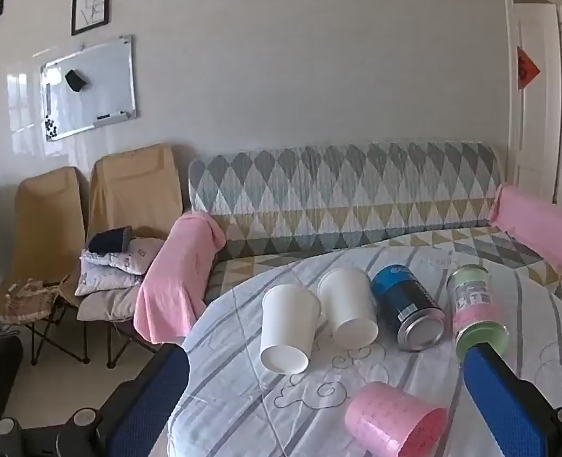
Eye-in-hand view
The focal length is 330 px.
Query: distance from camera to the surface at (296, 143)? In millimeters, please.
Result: 1596 millimeters.
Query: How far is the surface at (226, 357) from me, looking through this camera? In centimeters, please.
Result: 37.7 centimeters.
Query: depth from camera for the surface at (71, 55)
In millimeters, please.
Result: 1328 millimeters.
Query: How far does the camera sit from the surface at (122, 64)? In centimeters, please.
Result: 138.6 centimeters.
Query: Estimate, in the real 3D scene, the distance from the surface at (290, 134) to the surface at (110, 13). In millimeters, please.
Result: 1191 millimeters.
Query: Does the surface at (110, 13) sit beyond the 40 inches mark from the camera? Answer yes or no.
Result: Yes.
